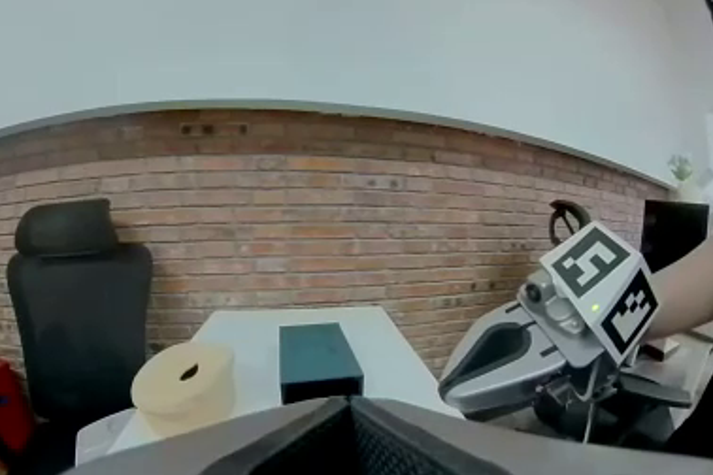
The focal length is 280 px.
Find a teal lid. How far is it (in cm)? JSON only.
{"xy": [321, 359], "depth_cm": 54.7}
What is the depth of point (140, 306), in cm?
78.1
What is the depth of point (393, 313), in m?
1.115
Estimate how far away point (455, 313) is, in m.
1.183
